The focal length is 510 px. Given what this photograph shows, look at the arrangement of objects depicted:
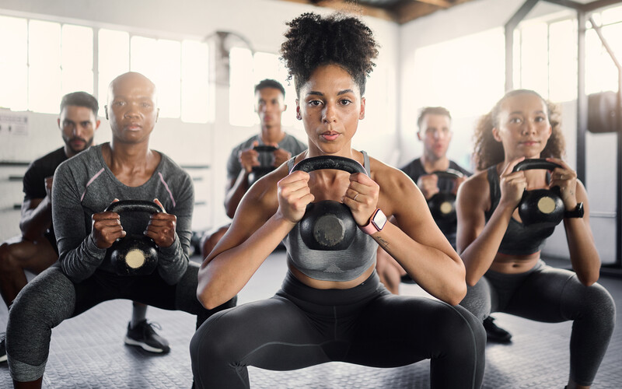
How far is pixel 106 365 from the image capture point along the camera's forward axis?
7.51 ft

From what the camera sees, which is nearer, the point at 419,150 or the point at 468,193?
the point at 468,193

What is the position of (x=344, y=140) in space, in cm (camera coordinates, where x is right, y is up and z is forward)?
(10, 16, 150)

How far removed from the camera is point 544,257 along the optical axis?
19.4 feet

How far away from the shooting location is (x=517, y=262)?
209cm

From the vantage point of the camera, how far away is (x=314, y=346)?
143cm

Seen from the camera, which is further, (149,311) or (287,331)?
(149,311)

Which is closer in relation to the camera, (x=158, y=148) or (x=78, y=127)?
(x=78, y=127)

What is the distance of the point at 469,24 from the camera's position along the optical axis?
7.28m

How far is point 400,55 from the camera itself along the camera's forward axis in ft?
28.3

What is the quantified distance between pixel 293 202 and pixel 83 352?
70.7 inches

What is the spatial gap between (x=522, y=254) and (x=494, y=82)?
5400 millimetres

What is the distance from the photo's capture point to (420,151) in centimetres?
810

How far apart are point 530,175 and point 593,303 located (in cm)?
63

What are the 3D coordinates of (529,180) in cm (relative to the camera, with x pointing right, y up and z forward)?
(95, 6, 220)

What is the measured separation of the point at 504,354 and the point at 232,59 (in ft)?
18.7

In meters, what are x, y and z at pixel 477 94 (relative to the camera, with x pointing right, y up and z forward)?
(2.37, 1.42, 7.20)

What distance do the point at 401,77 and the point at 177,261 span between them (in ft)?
24.4

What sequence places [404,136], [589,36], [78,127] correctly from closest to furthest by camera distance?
[78,127] < [589,36] < [404,136]

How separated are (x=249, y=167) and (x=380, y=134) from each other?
565cm

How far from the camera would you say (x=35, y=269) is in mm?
2412

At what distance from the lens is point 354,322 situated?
57.5 inches

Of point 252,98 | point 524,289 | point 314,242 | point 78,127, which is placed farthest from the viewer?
point 252,98
